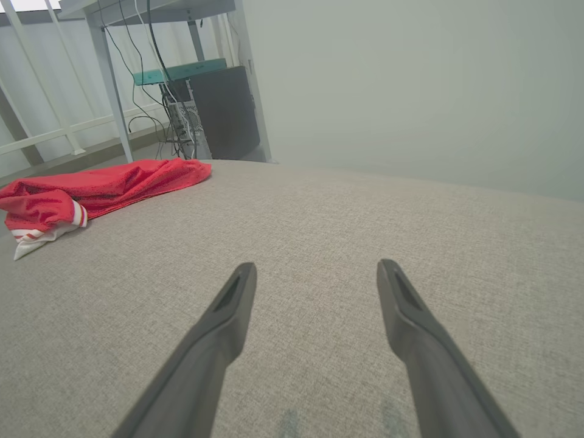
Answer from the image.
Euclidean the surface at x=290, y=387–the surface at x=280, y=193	24.2 cm
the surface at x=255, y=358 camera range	17.1 cm
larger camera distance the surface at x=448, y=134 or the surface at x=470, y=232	the surface at x=448, y=134
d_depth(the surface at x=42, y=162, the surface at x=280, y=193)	141.5 cm
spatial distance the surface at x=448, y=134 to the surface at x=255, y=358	56.8 cm
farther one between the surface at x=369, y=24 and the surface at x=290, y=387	the surface at x=369, y=24
